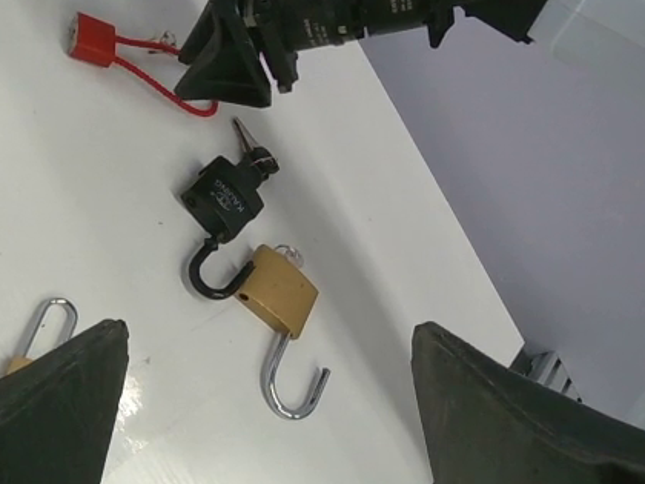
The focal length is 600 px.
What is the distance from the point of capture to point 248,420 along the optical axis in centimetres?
43.4

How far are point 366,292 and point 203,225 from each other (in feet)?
0.63

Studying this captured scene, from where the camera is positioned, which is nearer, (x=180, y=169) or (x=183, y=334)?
(x=183, y=334)

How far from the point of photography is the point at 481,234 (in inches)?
32.49

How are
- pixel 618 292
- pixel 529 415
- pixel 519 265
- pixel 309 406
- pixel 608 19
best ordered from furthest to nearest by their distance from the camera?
pixel 519 265, pixel 618 292, pixel 309 406, pixel 608 19, pixel 529 415

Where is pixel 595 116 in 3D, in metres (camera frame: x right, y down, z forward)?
(0.310, -0.143, 0.704)

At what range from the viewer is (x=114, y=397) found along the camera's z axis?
13.5cm

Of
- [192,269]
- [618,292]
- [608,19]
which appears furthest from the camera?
[618,292]

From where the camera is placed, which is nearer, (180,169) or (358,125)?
(180,169)

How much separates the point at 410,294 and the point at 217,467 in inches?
12.08

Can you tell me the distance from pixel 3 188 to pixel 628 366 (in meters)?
0.75

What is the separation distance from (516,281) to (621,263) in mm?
130

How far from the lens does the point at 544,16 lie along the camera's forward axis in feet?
1.17

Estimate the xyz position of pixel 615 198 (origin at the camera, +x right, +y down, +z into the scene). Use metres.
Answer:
(0.342, -0.050, 0.724)

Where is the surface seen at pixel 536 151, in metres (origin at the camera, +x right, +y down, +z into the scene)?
(0.261, -0.111, 0.752)

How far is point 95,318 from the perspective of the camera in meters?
0.38

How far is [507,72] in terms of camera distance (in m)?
0.74

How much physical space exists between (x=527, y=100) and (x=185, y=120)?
0.44 m

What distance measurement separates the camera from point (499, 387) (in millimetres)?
101

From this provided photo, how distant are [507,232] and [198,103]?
465mm

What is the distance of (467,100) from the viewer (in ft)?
2.54

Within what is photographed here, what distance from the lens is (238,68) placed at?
43.4cm
